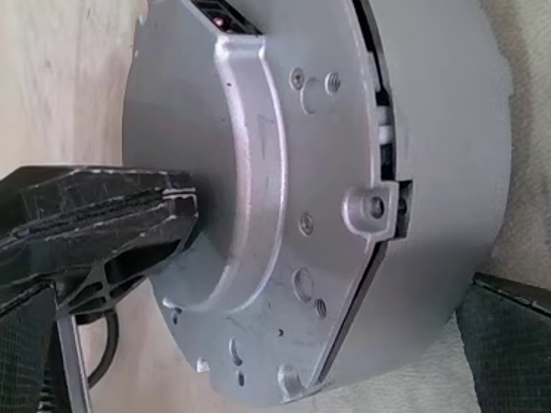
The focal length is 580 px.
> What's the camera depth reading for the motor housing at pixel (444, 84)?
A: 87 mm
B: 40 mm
A
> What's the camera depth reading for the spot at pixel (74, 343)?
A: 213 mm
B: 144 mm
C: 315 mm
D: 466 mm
B
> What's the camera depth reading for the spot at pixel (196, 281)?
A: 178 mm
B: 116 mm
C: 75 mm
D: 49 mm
B
